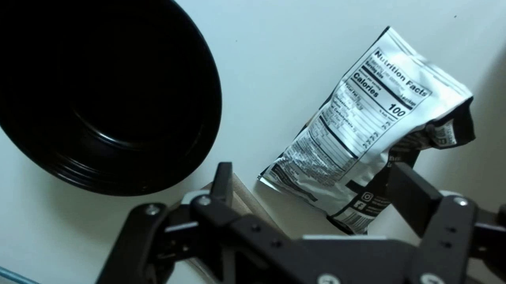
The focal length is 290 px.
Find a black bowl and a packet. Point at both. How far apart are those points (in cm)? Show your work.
Black bowl: pixel (111, 93), depth ≈ 26.9 cm
Packet: pixel (392, 113), depth ≈ 21.4 cm
Difference in the image plane ≈ 23.5 cm
Depth difference = 26.9 − 21.4 = 5.5 cm
Total distance = √(difference in the image plane² + depth difference²) = √(23.5² + 5.5²) = 24.1 cm
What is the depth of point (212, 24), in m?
0.243
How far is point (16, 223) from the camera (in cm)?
34.2
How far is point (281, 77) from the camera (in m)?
0.260
